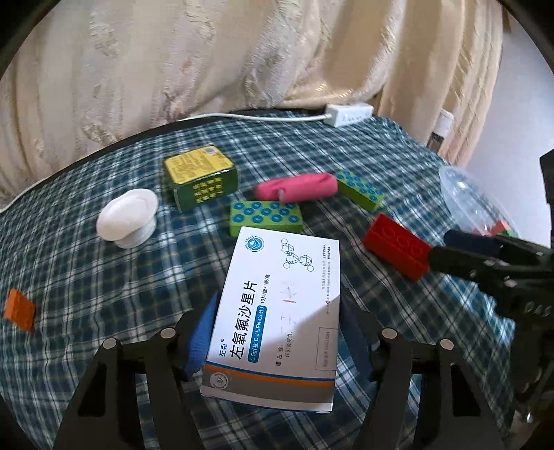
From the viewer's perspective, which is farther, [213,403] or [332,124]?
[332,124]

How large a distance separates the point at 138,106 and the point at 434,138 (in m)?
0.879

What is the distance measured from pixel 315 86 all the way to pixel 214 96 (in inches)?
8.75

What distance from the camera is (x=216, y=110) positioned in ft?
1.203

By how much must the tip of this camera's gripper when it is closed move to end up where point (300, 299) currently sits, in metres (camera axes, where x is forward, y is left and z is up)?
(-0.023, -0.012, 0.001)

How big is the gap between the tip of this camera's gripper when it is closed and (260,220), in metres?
0.065

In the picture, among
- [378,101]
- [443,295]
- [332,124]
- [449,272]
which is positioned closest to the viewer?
[449,272]

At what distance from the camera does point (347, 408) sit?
3.71 inches

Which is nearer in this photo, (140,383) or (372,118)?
(140,383)

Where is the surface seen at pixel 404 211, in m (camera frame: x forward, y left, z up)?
(0.226, -0.154, 0.028)

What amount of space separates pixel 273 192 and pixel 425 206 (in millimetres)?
213

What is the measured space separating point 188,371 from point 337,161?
299 millimetres

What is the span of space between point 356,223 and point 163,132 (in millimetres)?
358

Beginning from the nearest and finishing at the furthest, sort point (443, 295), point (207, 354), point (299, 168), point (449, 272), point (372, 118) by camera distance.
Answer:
point (207, 354), point (449, 272), point (443, 295), point (299, 168), point (372, 118)

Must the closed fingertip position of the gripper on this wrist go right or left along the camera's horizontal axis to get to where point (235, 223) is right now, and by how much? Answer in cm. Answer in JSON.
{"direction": "left", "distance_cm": 3.4}

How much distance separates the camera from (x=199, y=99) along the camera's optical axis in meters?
0.323

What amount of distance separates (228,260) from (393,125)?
0.569 metres

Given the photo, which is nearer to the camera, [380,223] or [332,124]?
[380,223]

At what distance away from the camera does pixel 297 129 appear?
352 millimetres

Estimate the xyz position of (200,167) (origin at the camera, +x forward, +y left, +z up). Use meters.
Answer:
(0.191, 0.075, 0.065)

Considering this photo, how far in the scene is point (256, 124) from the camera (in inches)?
13.97

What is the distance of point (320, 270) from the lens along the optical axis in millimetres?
118

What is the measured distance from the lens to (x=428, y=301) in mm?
149

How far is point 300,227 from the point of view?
0.178m

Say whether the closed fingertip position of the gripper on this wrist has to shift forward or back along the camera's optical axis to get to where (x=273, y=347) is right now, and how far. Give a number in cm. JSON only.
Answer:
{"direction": "back", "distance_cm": 4.0}

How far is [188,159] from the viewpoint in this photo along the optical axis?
200 mm

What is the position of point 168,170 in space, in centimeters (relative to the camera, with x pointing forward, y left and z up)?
(18.7, 10.9, 6.4)
